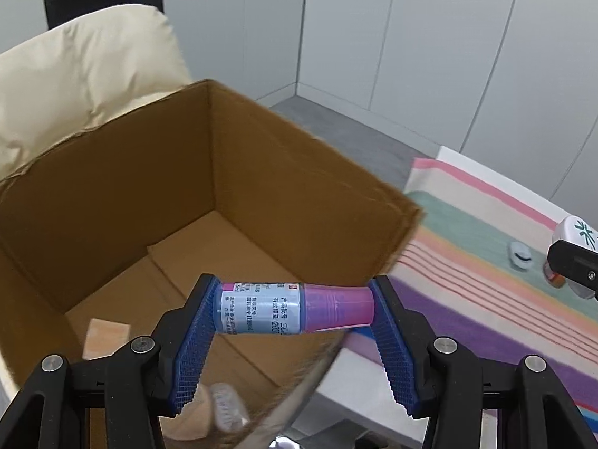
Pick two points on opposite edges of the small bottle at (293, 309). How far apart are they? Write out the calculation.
True span: about 1.8 cm
Edge pixels: (293, 334), (294, 283)
Span in the image = sqrt((294 - 293)^2 + (334 - 283)^2) = 51 px
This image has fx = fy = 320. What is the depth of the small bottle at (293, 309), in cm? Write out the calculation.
Distance from the camera = focal length * true span / span in the image = 320 * 1.8 / 51 = 11.3 cm
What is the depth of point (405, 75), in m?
1.246
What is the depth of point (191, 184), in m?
0.421
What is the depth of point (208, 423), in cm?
24.2
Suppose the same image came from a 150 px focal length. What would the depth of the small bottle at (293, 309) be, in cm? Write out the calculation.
Distance from the camera = focal length * true span / span in the image = 150 * 1.8 / 51 = 5.3 cm
